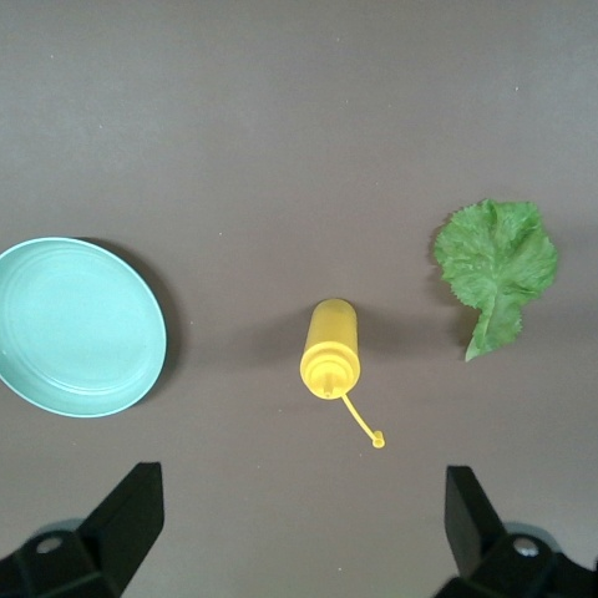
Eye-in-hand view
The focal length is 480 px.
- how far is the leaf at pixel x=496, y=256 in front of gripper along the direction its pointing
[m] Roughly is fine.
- Approx. 0.32 m.
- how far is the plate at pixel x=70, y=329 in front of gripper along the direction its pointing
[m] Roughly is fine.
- Approx. 0.35 m.
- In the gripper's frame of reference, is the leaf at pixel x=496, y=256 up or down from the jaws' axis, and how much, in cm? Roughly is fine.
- Up: 7 cm.
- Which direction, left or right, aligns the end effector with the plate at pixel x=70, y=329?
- Left.
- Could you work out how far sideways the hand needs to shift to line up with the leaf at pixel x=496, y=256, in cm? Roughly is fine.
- Right: 17 cm.
